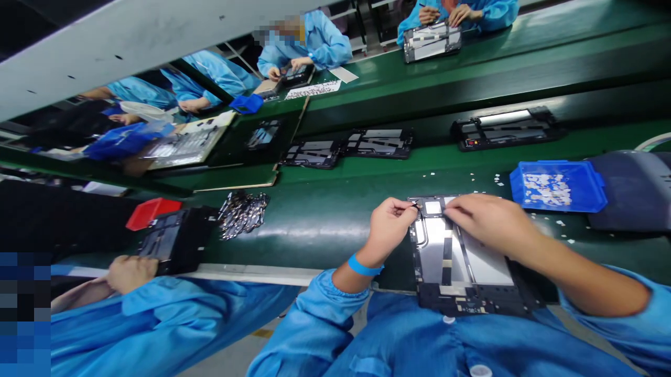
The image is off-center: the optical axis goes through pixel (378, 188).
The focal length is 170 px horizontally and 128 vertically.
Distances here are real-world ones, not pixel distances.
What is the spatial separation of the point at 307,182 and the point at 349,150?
20.9 cm

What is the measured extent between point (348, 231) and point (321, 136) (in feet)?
1.614

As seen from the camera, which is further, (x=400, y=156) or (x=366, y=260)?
(x=400, y=156)

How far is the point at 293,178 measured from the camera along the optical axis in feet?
1.985

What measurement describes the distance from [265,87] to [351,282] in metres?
1.363

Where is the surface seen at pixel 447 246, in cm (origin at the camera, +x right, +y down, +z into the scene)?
(12.3, 13.7, 29.6)

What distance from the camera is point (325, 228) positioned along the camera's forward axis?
18.77 inches

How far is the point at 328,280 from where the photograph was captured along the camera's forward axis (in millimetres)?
300

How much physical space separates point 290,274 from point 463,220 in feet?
1.590

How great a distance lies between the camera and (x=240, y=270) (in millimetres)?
487

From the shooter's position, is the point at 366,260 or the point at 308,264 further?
the point at 308,264

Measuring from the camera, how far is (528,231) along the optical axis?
8.01 inches

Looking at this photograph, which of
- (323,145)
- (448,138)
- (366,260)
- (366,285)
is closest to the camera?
(366,260)

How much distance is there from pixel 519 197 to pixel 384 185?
1.053 feet

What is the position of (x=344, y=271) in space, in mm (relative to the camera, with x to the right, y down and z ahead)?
(-62, 194, 295)

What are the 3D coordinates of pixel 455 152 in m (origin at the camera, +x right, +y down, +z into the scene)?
(0.233, -0.146, 0.504)

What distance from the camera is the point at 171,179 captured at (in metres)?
0.780

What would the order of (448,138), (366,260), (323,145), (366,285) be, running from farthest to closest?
(323,145)
(448,138)
(366,285)
(366,260)

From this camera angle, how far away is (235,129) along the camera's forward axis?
34.13 inches

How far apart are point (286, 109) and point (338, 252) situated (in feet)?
2.990

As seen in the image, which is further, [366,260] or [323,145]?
[323,145]

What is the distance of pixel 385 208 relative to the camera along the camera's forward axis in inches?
11.83

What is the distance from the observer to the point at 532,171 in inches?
16.28
